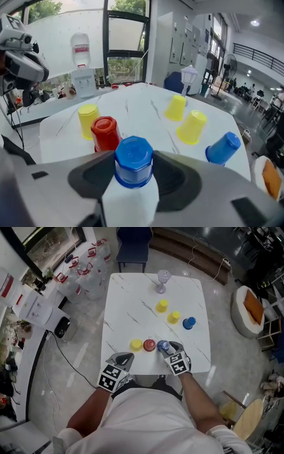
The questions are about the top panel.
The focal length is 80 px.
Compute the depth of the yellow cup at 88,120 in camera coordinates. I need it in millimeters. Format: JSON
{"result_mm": 162}
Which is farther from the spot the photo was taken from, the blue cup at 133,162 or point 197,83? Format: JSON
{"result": "point 197,83"}
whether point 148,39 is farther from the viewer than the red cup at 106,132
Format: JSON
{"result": true}
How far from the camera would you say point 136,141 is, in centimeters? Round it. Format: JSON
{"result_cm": 12}
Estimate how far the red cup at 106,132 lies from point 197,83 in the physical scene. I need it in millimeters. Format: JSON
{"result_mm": 2516}
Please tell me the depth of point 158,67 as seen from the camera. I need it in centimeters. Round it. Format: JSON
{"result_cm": 146}
